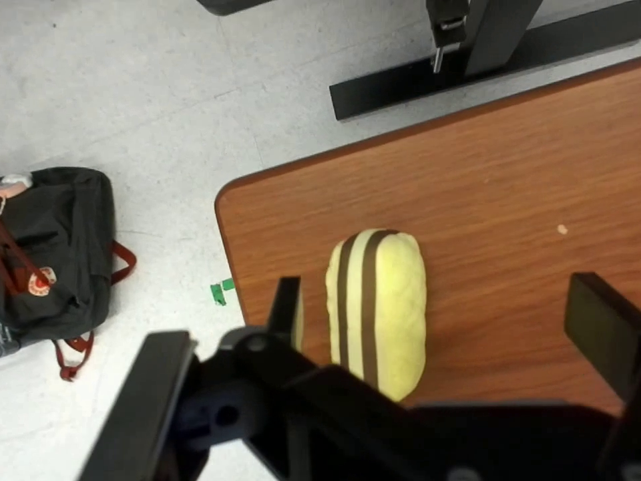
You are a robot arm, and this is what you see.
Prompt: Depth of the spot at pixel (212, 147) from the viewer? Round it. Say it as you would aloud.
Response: Forty-one inches

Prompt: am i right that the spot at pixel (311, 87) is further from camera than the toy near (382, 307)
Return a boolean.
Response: True

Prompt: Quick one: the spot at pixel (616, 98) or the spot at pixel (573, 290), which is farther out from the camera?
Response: The spot at pixel (616, 98)

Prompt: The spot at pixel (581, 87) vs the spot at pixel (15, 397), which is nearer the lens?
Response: The spot at pixel (581, 87)

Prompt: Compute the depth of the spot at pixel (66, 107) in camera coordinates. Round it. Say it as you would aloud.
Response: Forty-three inches

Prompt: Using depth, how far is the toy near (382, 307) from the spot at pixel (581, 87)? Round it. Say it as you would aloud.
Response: Six inches

